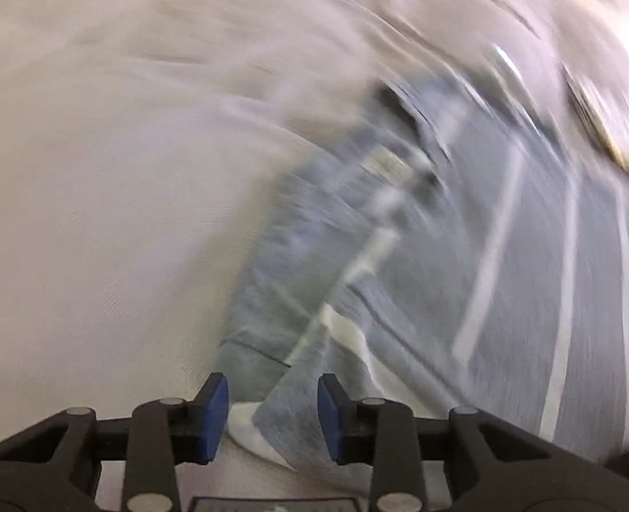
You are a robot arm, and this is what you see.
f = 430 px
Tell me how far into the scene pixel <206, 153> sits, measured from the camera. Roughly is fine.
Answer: 11 inches
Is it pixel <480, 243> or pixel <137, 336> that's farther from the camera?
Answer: Pixel <480, 243>
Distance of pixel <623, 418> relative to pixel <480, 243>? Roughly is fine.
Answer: 7 inches
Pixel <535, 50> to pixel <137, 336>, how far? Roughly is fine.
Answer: 27 inches
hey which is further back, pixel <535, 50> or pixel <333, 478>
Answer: Pixel <535, 50>
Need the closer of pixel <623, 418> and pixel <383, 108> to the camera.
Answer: Pixel <623, 418>
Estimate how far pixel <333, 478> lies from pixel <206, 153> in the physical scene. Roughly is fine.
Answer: 8 inches
